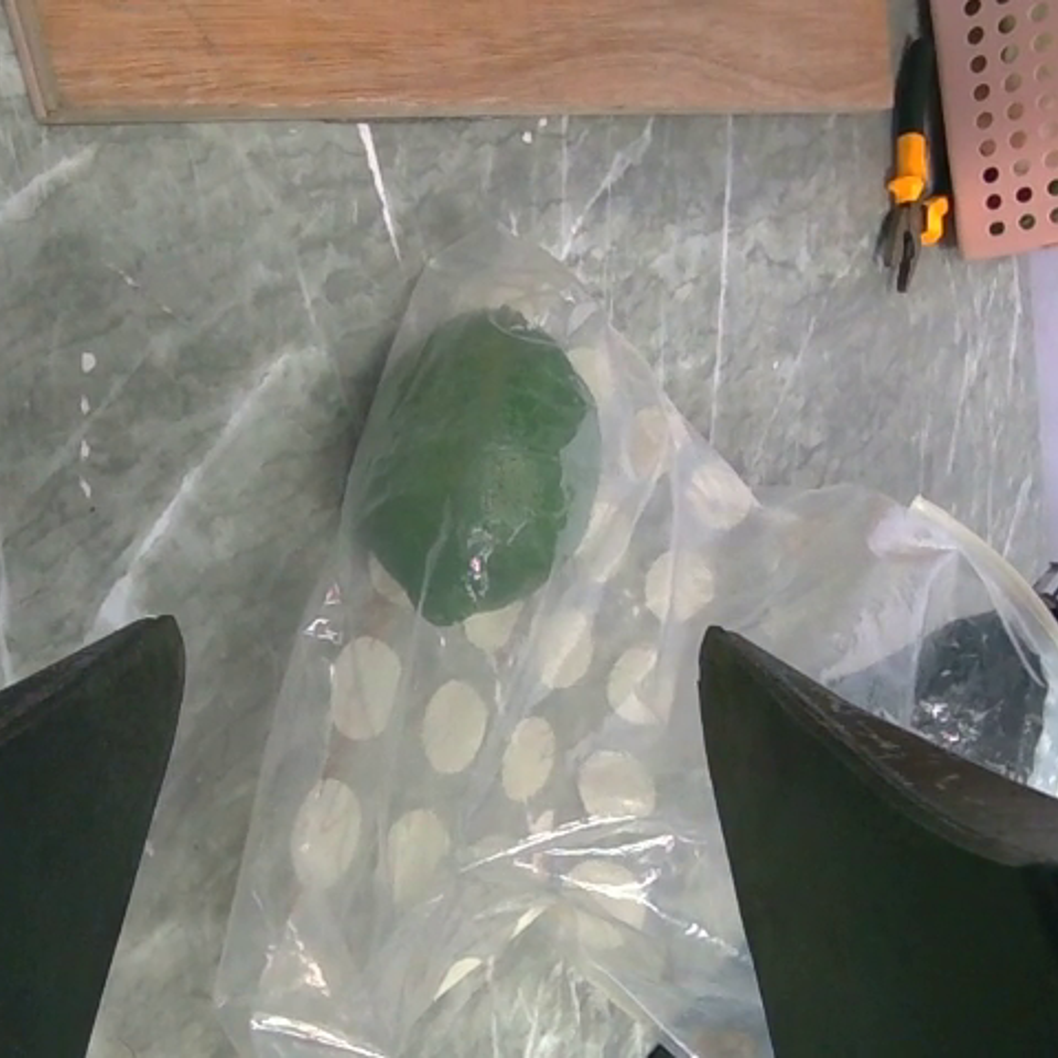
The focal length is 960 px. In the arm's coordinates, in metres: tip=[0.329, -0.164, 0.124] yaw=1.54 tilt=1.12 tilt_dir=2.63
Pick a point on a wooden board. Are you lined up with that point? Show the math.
Wooden board: pixel (133, 60)
Where the gripper would land if lowered straight down: (128, 613)
Gap right in the image: about -0.012 m
Gap up in the image: about 0.126 m
Image right, in the arm's axes = (cos(yaw), sin(yaw)) = (cos(1.54), sin(1.54)) = (0.031, 1.000)
Image up, in the arm's axes = (-sin(yaw), cos(yaw)) = (-1.000, 0.031)
Move = gap right * image right + gap up * image up = -0.012 * (0.031, 1.000) + 0.126 * (-1.000, 0.031) = (-0.126, -0.008) m
New position = tip + move = (0.329, -0.164) + (-0.126, -0.008) = (0.203, -0.172) m
Distance to move = sqrt((-0.126)^2 + (-0.008)^2) = 0.126 m
Lined up (within 0.02 m)? 0.126 >= 0.02, so no
